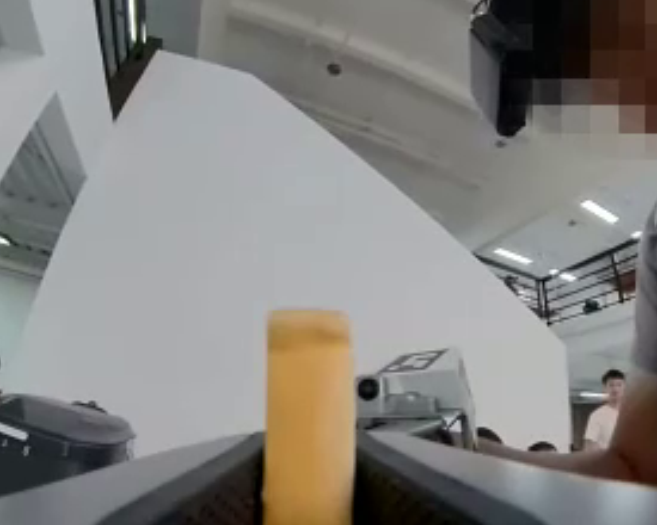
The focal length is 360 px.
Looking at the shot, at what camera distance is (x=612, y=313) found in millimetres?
4013

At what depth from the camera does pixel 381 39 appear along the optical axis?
506.3cm

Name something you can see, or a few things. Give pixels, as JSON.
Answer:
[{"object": "bread", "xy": [311, 511]}]

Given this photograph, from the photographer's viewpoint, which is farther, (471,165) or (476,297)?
(471,165)

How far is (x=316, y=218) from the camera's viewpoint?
2.424m

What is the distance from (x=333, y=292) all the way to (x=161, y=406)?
1.203 m

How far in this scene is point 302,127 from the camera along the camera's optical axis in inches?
105.72

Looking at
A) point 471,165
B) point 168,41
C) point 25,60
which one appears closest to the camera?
point 25,60

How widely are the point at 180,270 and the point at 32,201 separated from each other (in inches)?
90.43

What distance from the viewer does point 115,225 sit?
1893 millimetres

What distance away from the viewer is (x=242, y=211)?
2.232m

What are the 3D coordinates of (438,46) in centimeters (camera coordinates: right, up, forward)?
(175.1, 336.0, 506.0)

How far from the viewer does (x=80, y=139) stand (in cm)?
170.7

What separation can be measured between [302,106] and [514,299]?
5.064m

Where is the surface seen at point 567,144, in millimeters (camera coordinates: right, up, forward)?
(4486, 2189, 5982)

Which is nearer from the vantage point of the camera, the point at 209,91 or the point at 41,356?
the point at 41,356

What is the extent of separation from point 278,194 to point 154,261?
925mm

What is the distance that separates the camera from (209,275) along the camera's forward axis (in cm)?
200.0
